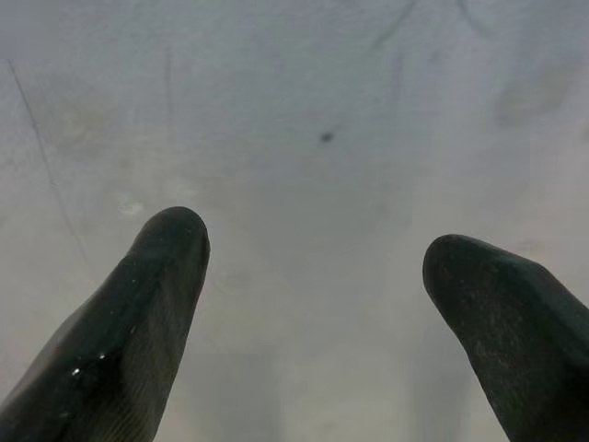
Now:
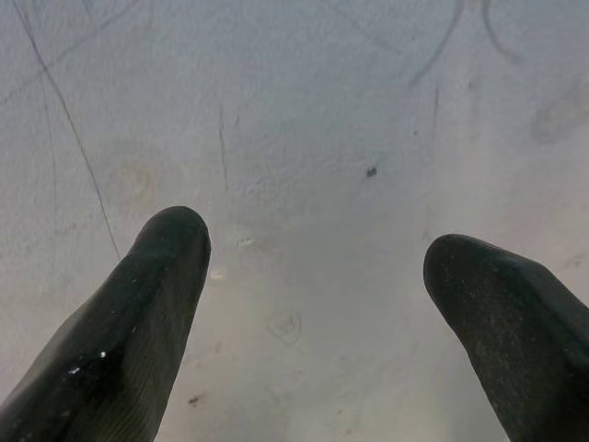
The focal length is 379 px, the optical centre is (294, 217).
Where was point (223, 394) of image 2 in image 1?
hidden
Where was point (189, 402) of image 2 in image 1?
hidden
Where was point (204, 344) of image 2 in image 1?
hidden
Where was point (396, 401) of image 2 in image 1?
[338, 367]
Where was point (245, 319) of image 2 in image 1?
hidden
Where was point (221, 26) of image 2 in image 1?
out of view
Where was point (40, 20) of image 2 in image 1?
out of view
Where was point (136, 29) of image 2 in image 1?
out of view
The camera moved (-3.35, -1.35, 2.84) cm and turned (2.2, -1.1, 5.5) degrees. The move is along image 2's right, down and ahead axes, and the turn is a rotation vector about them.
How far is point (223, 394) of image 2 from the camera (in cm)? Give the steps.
Same point in image 1: hidden, so can't triangulate
Depth by eye: about 34.4 cm
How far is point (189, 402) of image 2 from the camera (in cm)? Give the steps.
Same point in image 1: hidden, so can't triangulate
Depth by eye: about 33.8 cm
